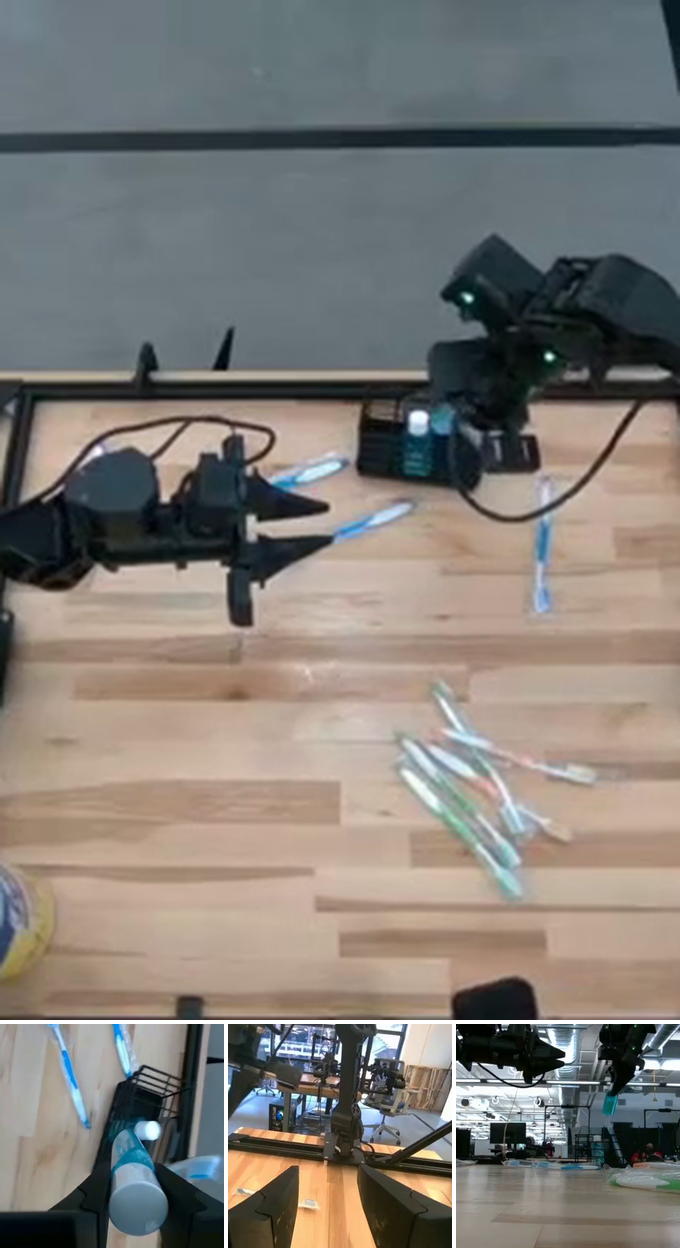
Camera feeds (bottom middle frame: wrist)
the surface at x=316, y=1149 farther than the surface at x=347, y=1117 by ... 0.100 m
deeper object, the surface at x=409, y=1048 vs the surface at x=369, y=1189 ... the surface at x=409, y=1048
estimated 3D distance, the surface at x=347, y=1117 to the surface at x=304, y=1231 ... 0.307 m
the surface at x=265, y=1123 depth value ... 2.997 m
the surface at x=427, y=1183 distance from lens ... 0.599 m
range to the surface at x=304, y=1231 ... 0.366 m
